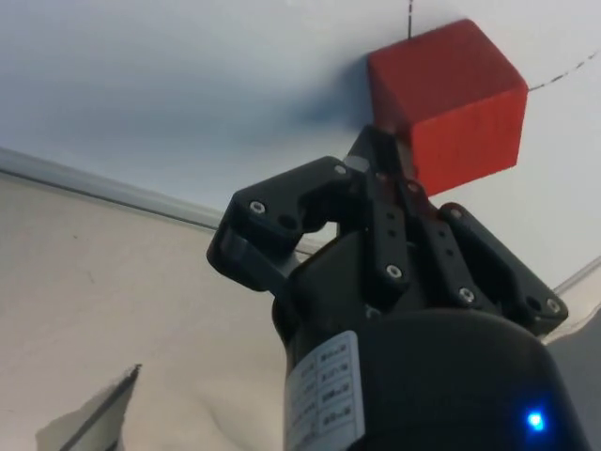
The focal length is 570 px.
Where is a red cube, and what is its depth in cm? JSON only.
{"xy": [447, 93], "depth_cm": 23.1}
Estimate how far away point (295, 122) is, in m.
0.287
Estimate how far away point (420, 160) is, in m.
0.235
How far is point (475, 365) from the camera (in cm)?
11.0
